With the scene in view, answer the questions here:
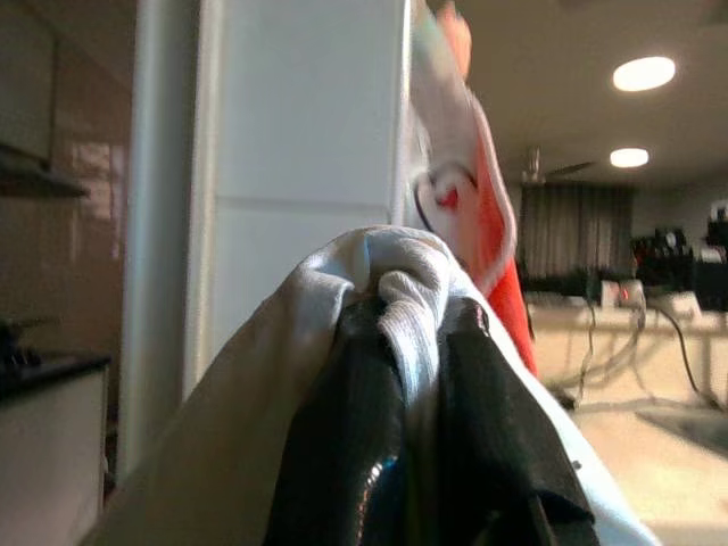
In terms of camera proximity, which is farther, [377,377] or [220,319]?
[220,319]

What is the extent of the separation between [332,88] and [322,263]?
0.912 feet

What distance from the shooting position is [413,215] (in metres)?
0.396

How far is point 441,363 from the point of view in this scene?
7.2 cm

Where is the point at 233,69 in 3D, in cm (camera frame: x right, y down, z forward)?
(-9.8, -15.0, 33.9)

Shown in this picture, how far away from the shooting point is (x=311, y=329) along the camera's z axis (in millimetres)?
86

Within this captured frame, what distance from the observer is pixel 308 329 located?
3.38 inches

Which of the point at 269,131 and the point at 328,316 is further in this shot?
the point at 269,131

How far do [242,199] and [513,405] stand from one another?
0.302 metres

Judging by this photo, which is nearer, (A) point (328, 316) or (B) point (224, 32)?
(A) point (328, 316)

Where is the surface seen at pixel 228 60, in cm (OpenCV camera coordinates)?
(-10.2, -15.6, 33.7)

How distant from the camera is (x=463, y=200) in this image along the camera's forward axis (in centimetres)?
39.0

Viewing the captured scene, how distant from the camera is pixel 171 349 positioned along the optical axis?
331 mm

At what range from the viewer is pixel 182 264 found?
12.83 inches

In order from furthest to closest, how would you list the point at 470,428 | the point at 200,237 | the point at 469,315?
the point at 200,237
the point at 469,315
the point at 470,428

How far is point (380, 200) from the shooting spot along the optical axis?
0.343 metres

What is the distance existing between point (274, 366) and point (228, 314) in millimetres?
254

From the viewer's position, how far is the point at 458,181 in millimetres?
395

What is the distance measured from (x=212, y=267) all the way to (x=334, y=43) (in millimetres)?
189

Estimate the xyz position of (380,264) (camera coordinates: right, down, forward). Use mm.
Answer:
(3, -2, 97)

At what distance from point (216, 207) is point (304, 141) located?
0.261 feet

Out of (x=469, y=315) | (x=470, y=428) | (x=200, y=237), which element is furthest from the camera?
(x=200, y=237)

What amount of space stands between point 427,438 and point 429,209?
345 mm
